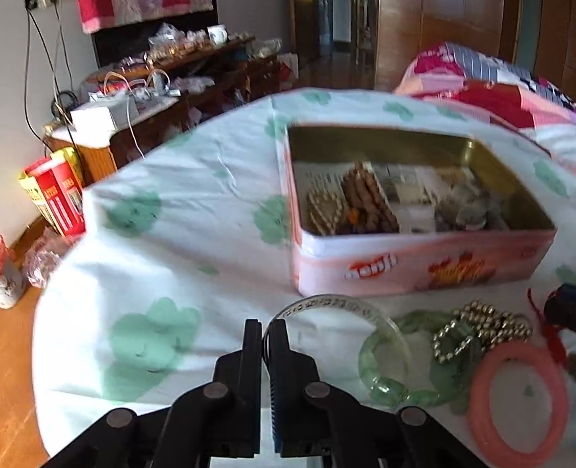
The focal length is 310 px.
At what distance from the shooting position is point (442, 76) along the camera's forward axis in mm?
886

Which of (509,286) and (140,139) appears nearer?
(509,286)

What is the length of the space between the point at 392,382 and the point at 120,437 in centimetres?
12.5

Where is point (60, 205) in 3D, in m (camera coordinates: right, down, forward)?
(-0.873, -0.121, 0.960)

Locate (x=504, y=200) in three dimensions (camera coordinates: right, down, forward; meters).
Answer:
(0.200, -0.033, 0.234)

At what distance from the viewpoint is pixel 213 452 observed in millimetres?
62

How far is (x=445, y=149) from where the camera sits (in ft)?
0.926

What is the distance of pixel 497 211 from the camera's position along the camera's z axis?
0.232 metres

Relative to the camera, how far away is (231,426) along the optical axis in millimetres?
66

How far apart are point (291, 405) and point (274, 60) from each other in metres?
2.090

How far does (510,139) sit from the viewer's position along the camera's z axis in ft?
1.190

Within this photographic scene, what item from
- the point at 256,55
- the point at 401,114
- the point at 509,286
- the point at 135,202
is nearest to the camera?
the point at 509,286

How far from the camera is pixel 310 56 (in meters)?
3.259

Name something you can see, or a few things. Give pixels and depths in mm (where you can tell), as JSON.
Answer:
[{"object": "cluttered cabinet", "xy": [157, 102], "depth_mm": 1041}, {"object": "thin silver bangle", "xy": [334, 302]}]

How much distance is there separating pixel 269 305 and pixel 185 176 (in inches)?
6.06

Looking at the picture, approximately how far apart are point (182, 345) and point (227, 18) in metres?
2.286

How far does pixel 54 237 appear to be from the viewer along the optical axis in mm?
977

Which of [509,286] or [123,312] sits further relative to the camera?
[509,286]
